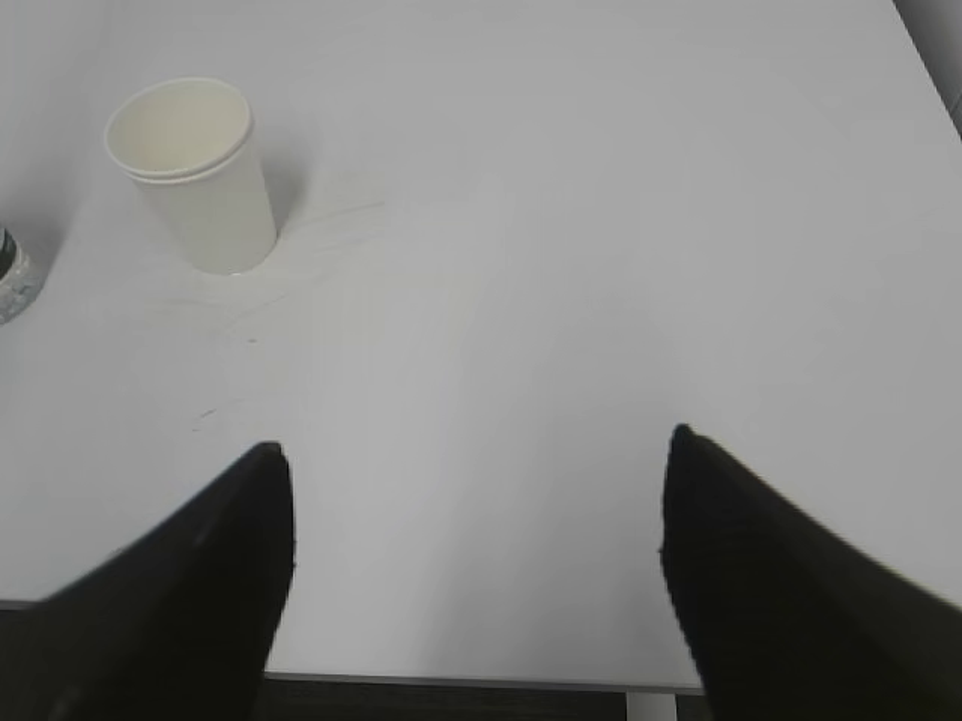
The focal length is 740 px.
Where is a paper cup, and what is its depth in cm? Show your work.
Position in the image: (178, 138)
Edge pixels: (155, 210), (251, 138)
Size in pixels = sqrt((251 - 155)^2 + (210 - 138)^2) = 120 px
Actual size ≈ 6.2 cm
Depth = focal length * actual size / size in pixels = 740 * 6.2 / 120 = 38.2 cm
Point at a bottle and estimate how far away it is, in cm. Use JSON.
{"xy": [21, 277], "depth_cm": 41.6}
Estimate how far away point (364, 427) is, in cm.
37.3
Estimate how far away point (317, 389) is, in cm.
38.6
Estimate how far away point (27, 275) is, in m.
0.420
